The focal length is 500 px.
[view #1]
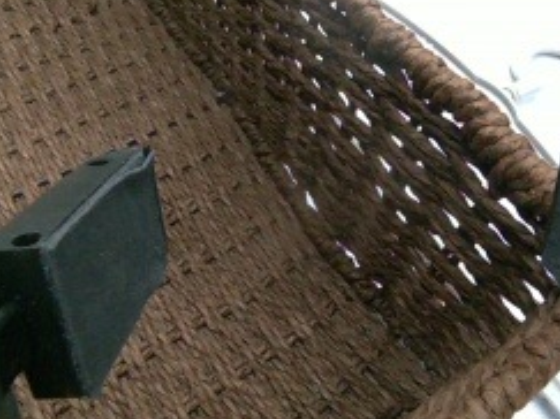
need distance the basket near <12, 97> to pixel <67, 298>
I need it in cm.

approximately 23.2 centimetres

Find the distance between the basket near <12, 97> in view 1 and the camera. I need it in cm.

approximately 26.7 centimetres

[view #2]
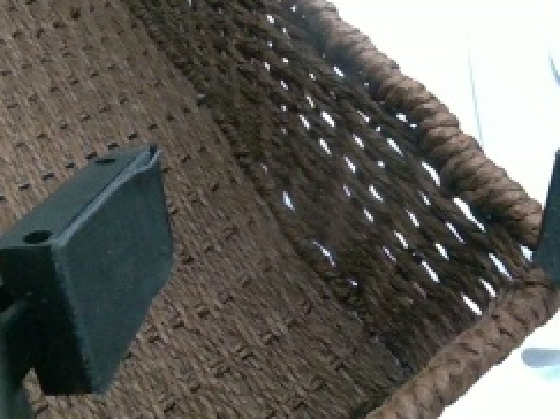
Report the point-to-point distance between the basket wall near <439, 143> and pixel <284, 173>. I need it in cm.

approximately 10.6 centimetres

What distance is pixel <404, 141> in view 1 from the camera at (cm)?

approximately 14.9 centimetres

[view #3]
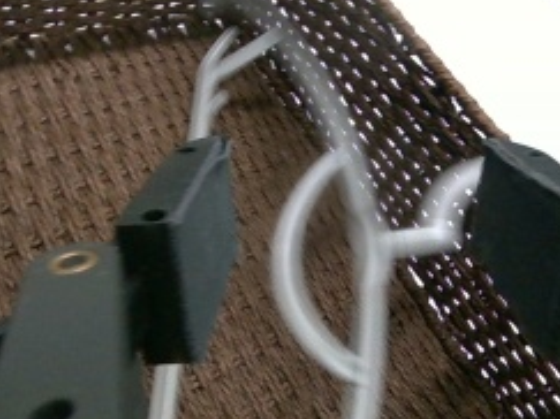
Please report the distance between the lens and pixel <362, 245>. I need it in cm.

approximately 31.2 centimetres

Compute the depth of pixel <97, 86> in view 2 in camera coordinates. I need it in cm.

approximately 28.1 centimetres

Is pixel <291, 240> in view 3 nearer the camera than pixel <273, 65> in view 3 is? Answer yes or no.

yes

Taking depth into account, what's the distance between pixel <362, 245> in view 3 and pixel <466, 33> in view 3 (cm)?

approximately 33.3 centimetres

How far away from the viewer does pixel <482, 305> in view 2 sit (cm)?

approximately 13.5 centimetres

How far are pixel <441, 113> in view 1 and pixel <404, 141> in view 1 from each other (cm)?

approximately 2.0 centimetres

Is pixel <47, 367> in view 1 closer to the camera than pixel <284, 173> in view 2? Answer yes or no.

yes

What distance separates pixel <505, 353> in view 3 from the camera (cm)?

approximately 25.9 centimetres

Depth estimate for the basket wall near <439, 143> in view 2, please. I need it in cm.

approximately 12.3 centimetres

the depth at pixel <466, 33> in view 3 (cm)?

approximately 52.2 centimetres

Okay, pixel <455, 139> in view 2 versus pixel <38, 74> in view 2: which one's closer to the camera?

pixel <455, 139> in view 2

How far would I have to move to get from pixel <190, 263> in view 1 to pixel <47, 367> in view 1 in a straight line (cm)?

approximately 14.6 centimetres

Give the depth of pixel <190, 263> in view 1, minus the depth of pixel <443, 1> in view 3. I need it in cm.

-32.9 centimetres

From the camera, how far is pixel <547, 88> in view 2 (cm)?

approximately 30.1 centimetres

